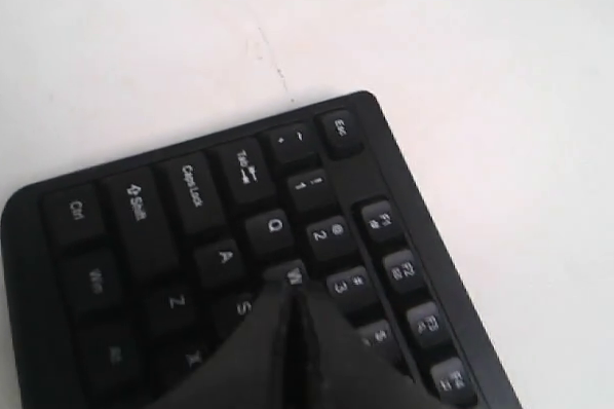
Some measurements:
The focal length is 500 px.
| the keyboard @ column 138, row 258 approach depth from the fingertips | 45 mm |
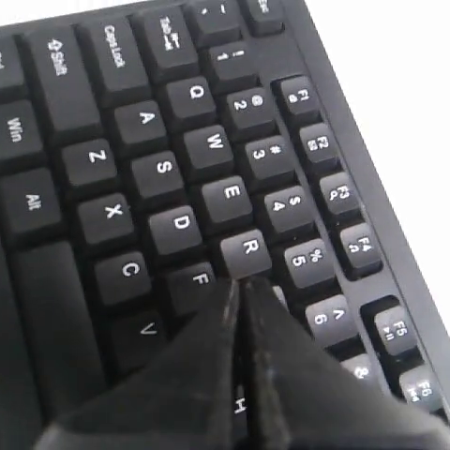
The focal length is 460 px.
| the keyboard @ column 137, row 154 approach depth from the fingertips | 47 mm |
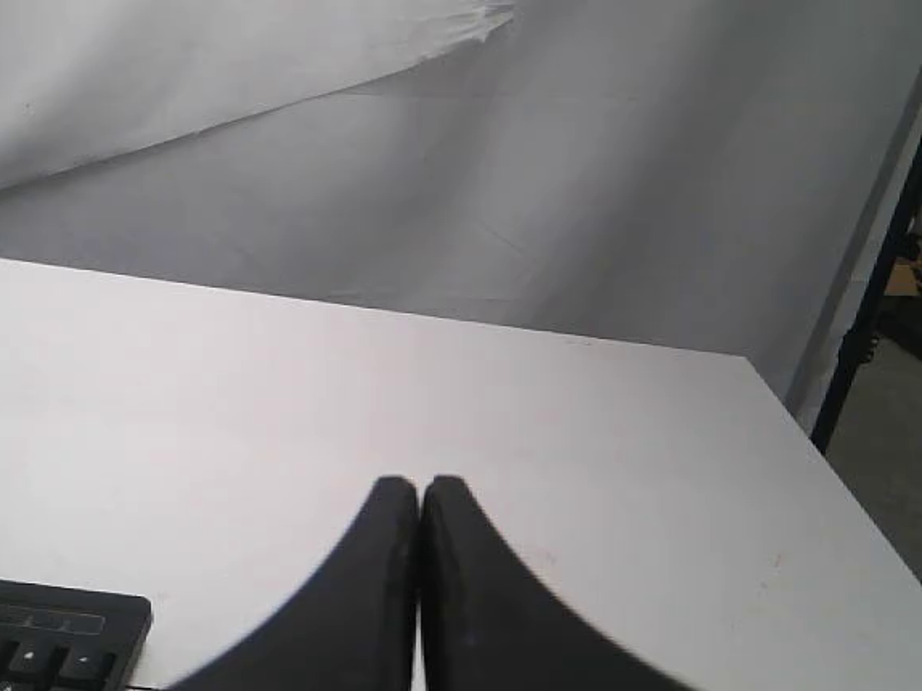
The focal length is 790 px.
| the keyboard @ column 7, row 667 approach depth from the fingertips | 139 mm |
